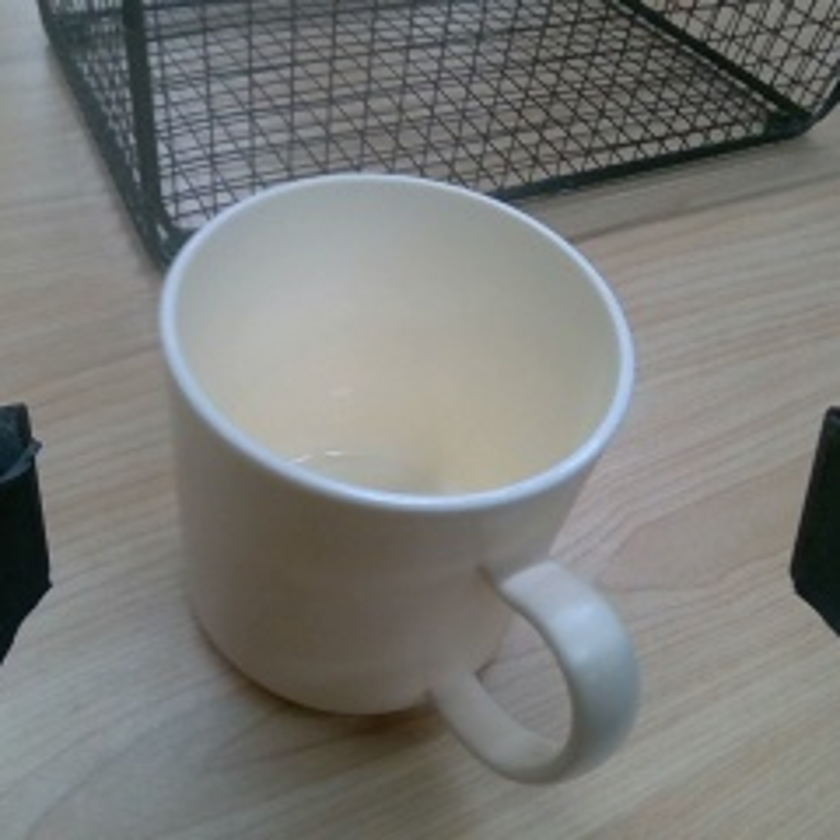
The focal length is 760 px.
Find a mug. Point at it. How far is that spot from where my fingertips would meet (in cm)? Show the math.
Where the fingertips would meet: pixel (407, 434), depth ~ 11.2 cm
Mug: pixel (393, 330), depth ~ 19.0 cm
Forward = object depth - fingertip depth = 19.0 - 11.2 = 7.8 cm
Right of the fingertips ~ 0.4 cm
Down from the fingertips ~ -2.4 cm
Distance = sqrt(forward**2 + right**2 + down**2) = sqrt(7.8**2 + 0.4**2 + (-2.4)**2) = 8.2 cm
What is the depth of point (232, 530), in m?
0.14
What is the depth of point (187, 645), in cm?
18.8
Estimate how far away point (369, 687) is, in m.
0.16
